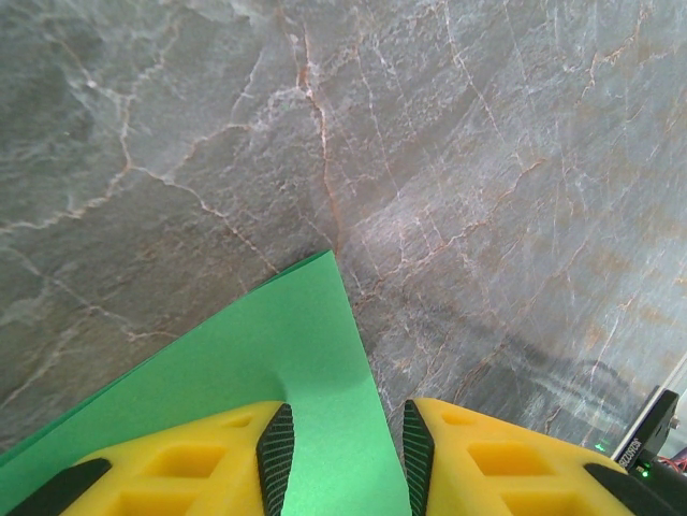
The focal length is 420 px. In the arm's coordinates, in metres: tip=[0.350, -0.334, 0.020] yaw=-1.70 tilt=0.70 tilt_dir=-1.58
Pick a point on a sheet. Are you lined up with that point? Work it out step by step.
Sheet: at (269, 367)
Spot straight below the gripper: (325, 400)
Error right in the picture ≈ -0.013 m
Error up in the picture ≈ 0.015 m
Picture right, in the arm's axes = (cos(yaw), sin(yaw)) = (cos(-1.70), sin(-1.70)) = (-0.129, -0.992)
Picture up, in the arm's axes = (-sin(yaw), cos(yaw)) = (0.992, -0.129)
Move = error right × picture right + error up × picture up = -0.013 × (-0.129, -0.992) + 0.015 × (0.992, -0.129) = (0.017, 0.011) m
New position = tip + move = (0.350, -0.334) + (0.017, 0.011) = (0.367, -0.323) m
Distance to move = √(0.017² + 0.011²) = 0.02025 m
Lined up (within 0.02 m)? 0.02025 ≥ 0.02, so no
